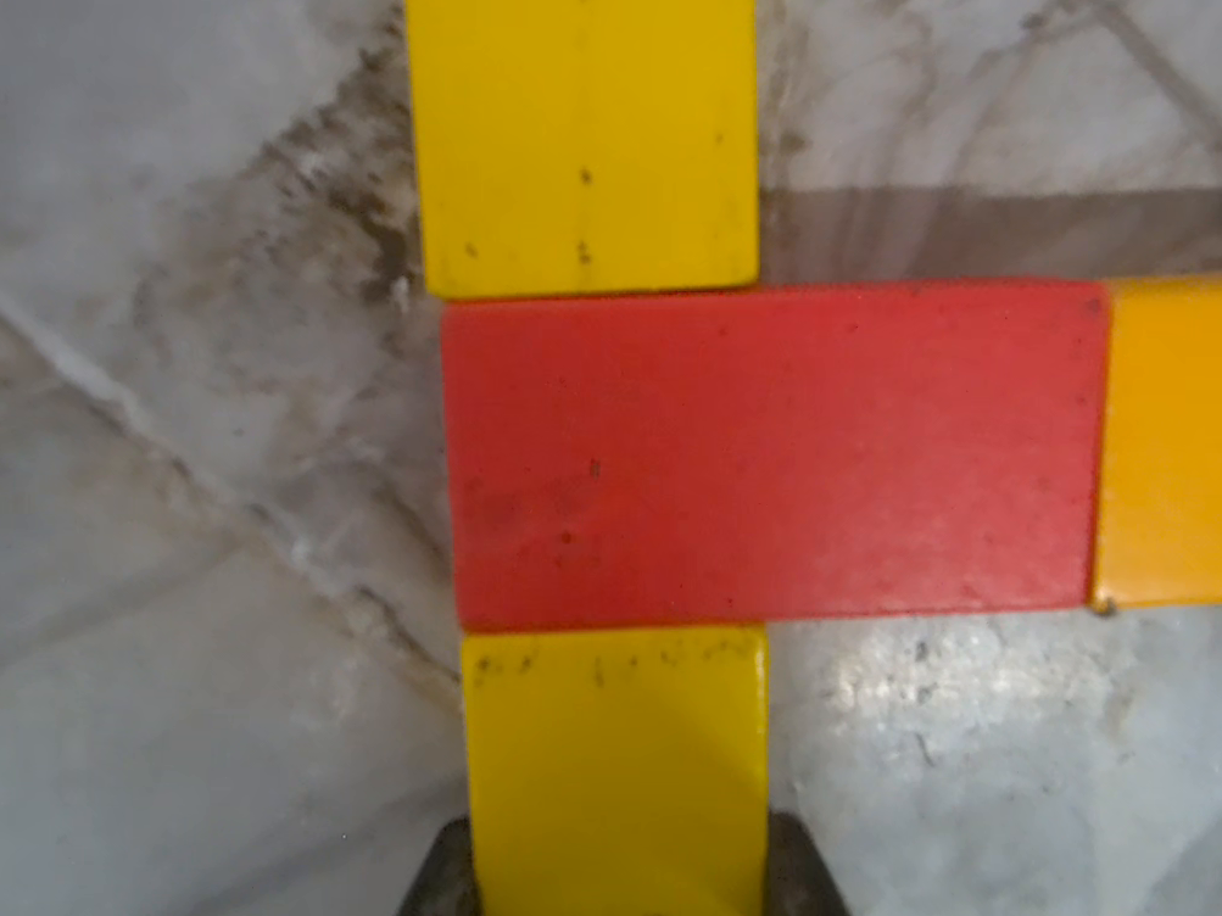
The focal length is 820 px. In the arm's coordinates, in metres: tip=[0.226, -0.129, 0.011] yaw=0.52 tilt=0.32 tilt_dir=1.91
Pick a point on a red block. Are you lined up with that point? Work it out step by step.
Red block: at (805, 451)
Where the gripper would land: (626, 863)
Gap right in the image ≈ 0.016 m
Gap up in the image ≈ 0.047 m
Image right, in the arm's axes = (cos(yaw), sin(yaw)) = (cos(0.52), sin(0.52)) = (0.868, 0.497)
Image up, in the arm's axes = (-sin(yaw), cos(yaw)) = (-0.497, 0.868)
Move = gap right * image right + gap up * image up = 0.016 * (0.868, 0.497) + 0.047 * (-0.497, 0.868) = (-0.009, 0.049) m
Target = tip + move = (0.226, -0.129) + (-0.009, 0.049) = (0.217, -0.080) m
Length of the move = sqrt((-0.009)^2 + 0.049^2) = 0.050 m
Lined up (within 0.02 m)? 0.050 >= 0.02, so no
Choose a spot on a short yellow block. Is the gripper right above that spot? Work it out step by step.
Short yellow block: at (619, 725)
Where the gripper would land: (626, 863)
Gap right in the image ≈ -0.001 m
Gap up in the image ≈ 0.022 m
Image right, in the arm's axes = (cos(yaw), sin(yaw)) = (cos(0.52), sin(0.52)) = (0.868, 0.497)
Image up, in the arm's axes = (-sin(yaw), cos(yaw)) = (-0.497, 0.868)
Move = gap right * image right + gap up * image up = -0.001 * (0.868, 0.497) + 0.022 * (-0.497, 0.868) = (-0.012, 0.019) m
Target = tip + move = (0.226, -0.129) + (-0.012, 0.019) = (0.214, -0.110) m
Length of the move = sqrt((-0.012)^2 + 0.019^2) = 0.022 m
Lined up (within 0.02 m)? 0.022 >= 0.02, so no
